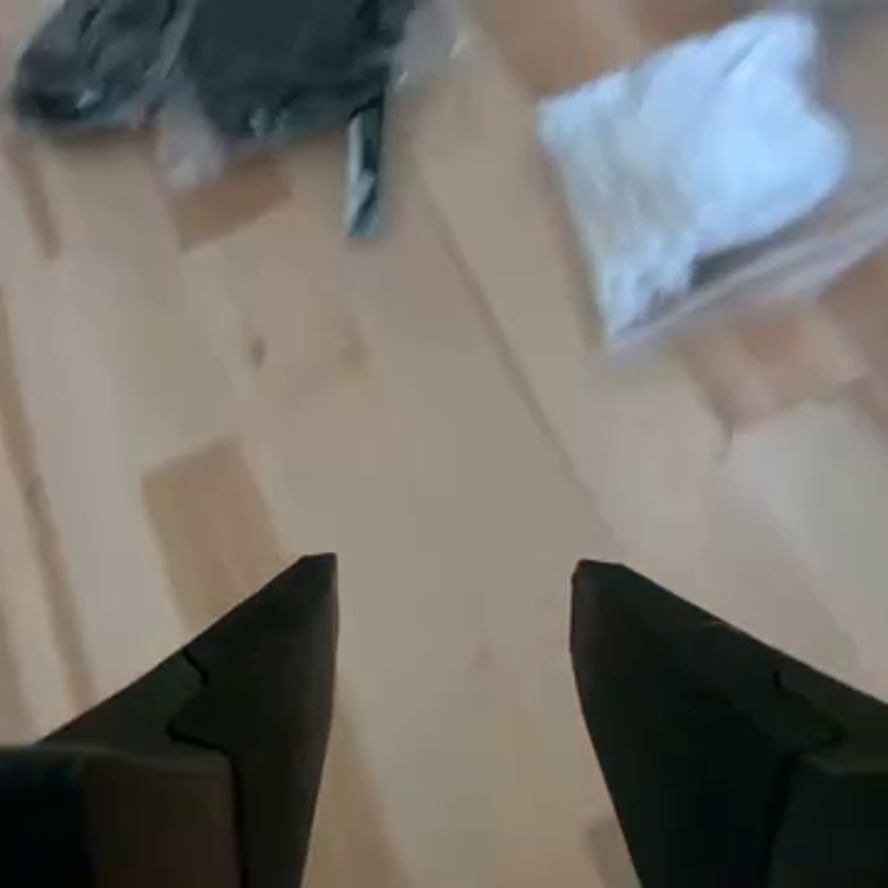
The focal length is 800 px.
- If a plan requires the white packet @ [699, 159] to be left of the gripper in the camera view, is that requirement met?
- No
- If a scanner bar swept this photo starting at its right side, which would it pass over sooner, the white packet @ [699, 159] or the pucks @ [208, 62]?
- The white packet
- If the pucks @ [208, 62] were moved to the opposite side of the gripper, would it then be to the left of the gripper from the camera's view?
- No
